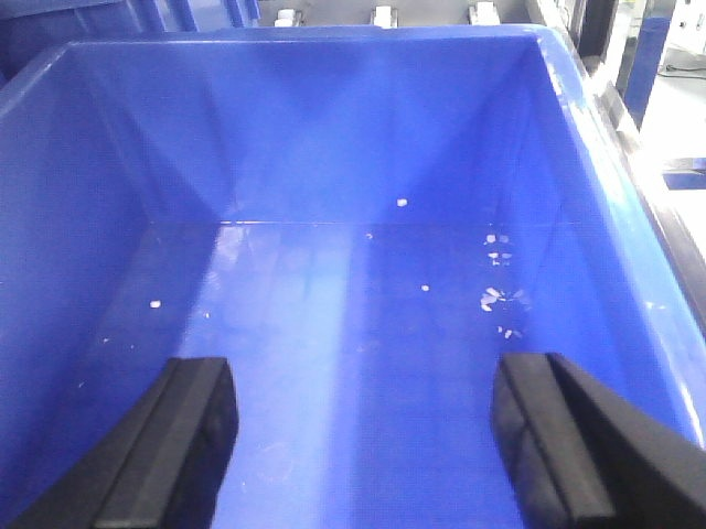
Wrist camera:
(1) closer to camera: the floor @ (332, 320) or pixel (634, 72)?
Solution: the floor @ (332, 320)
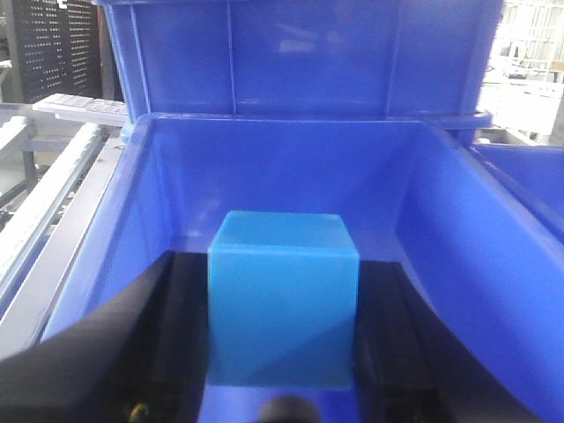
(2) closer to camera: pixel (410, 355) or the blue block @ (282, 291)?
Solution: pixel (410, 355)
